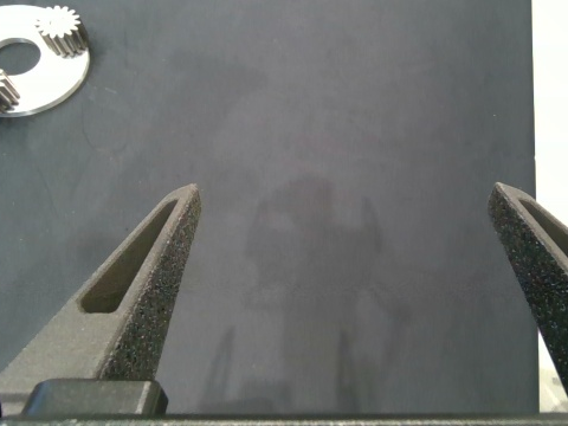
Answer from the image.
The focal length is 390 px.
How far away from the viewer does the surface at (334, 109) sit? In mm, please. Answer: 430mm
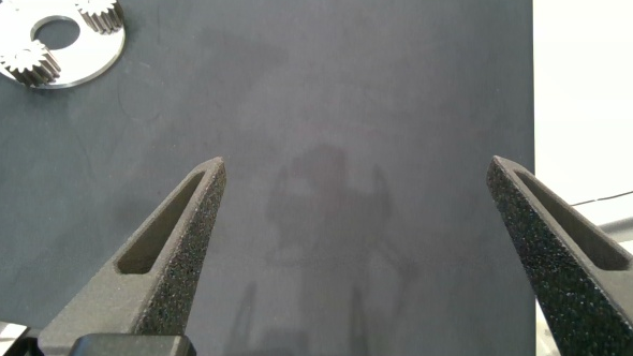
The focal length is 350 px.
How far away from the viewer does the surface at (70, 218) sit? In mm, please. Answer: 337mm
